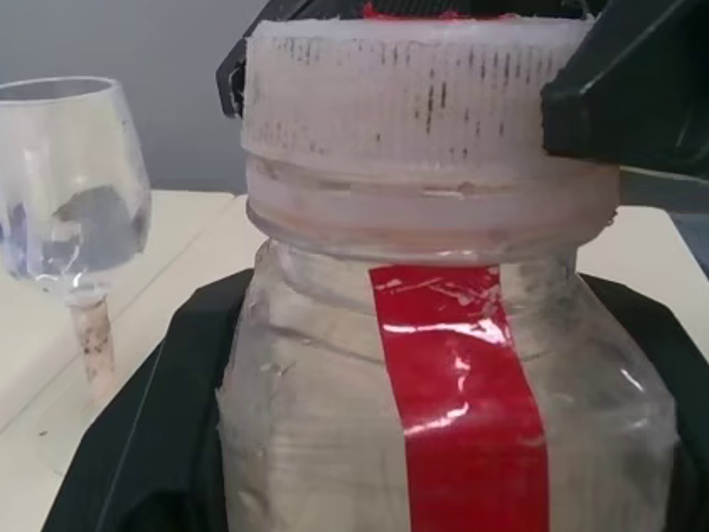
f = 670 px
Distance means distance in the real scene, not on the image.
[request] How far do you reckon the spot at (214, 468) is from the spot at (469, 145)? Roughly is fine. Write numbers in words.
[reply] four centimetres
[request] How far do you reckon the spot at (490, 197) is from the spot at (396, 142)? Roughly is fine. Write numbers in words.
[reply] one centimetre
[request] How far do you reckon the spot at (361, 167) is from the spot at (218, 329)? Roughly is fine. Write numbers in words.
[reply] three centimetres
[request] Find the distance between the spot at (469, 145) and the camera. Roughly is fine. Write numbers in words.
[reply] six centimetres
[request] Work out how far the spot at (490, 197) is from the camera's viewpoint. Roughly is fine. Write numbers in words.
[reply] six centimetres
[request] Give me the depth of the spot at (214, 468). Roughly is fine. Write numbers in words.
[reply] six centimetres
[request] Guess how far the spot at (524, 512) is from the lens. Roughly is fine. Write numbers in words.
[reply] six centimetres
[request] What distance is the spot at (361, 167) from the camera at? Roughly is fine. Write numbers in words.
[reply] six centimetres
